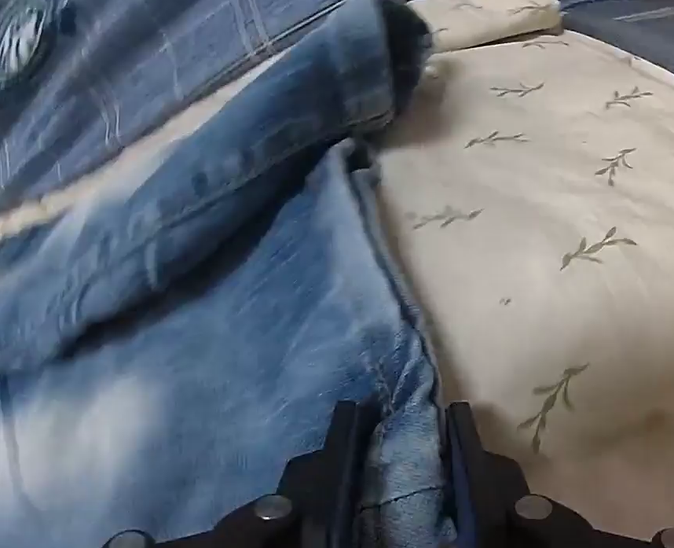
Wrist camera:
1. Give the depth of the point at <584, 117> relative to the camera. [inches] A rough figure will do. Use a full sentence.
The distance between the lens and the point at <584, 117> is 7 inches.
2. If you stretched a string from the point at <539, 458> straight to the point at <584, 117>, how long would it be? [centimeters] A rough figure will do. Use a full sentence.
The actual distance between the point at <539, 458> and the point at <584, 117> is close to 15 centimeters.
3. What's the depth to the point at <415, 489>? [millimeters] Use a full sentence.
The point at <415, 489> is at a depth of 99 millimeters.
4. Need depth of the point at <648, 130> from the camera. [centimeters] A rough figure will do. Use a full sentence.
The point at <648, 130> appears at a camera distance of 16 centimeters.
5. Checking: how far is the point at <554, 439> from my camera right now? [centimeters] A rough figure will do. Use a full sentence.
The point at <554, 439> lies at roughly 11 centimeters from the camera.
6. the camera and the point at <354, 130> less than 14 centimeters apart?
No.
